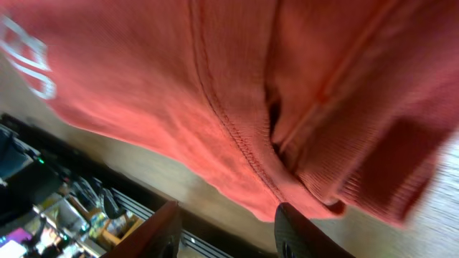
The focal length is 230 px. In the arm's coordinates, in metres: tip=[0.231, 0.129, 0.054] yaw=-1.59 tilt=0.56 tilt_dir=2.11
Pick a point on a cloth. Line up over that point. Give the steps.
Cloth: at (292, 93)
Spot straight below the gripper: (270, 140)
Error right in the picture ~ 0.004 m
Error up in the picture ~ 0.027 m
Picture right, in the arm's axes = (cos(yaw), sin(yaw)) = (cos(-1.59), sin(-1.59)) = (-0.019, -1.000)
Picture up, in the arm's axes = (-sin(yaw), cos(yaw)) = (1.000, -0.019)
Move = error right * picture right + error up * picture up = 0.004 * (-0.019, -1.000) + 0.027 * (1.000, -0.019) = (0.027, -0.005) m
Goal = tip + move = (0.231, 0.129) + (0.027, -0.005) = (0.258, 0.124) m
Length of the move = sqrt(0.027**2 + (-0.005)**2) = 0.027 m
Lined up before moving (within 0.02 m)? 0.027 >= 0.02, so no
